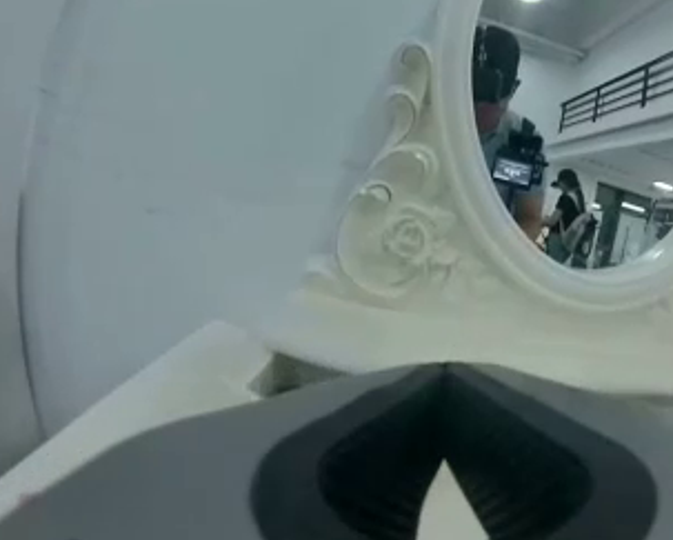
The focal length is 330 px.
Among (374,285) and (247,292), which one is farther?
(247,292)

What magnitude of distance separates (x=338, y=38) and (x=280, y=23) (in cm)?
9.0

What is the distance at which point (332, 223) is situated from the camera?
446 mm

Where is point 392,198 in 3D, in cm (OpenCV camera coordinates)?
(6.1, -8.0, 37.3)

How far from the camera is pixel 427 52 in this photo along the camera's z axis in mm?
313

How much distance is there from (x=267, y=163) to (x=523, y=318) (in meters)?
0.391

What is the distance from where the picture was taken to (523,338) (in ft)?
1.229

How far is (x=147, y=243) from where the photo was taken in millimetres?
521

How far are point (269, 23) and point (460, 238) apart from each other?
0.399m

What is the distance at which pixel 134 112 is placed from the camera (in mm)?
483

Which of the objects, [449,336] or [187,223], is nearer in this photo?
[449,336]

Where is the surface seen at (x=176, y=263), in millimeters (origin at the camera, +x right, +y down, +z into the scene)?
(-240, -4, 514)

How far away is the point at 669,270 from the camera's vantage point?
1.006 feet

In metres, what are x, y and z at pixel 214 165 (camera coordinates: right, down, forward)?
(-0.177, -0.140, 0.468)

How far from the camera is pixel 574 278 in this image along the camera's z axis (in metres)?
0.340

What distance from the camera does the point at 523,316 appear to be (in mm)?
375

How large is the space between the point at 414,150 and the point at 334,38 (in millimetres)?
206

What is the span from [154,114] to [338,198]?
1.048 feet

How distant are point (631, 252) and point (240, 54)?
63.1 centimetres

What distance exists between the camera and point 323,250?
45.7cm
